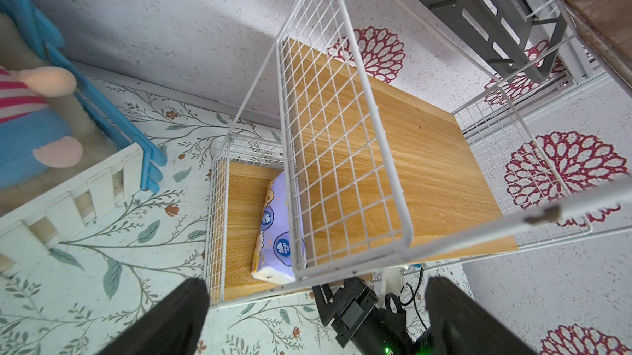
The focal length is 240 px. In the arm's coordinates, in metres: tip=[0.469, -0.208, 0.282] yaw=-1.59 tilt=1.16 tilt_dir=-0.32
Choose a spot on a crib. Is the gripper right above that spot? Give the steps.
Crib: pixel (50, 220)
Going straight down, the gripper lands at: (192, 315)
Offset right in the image ~ -0.144 m
Offset up in the image ~ 0.062 m
Image right, in the arm's axes = (cos(yaw), sin(yaw)) = (cos(-1.59), sin(-1.59)) = (-0.019, -1.000)
Image up, in the arm's axes = (-sin(yaw), cos(yaw)) = (1.000, -0.019)
Move = offset right * image right + offset up * image up = -0.144 * (-0.019, -1.000) + 0.062 * (1.000, -0.019) = (0.065, 0.143) m
Target = tip + move = (0.469, -0.208) + (0.065, 0.143) = (0.534, -0.065) m
Length of the move = sqrt(0.065**2 + 0.143**2) = 0.157 m
Lined up (within 0.02 m)? 0.157 >= 0.02, so no
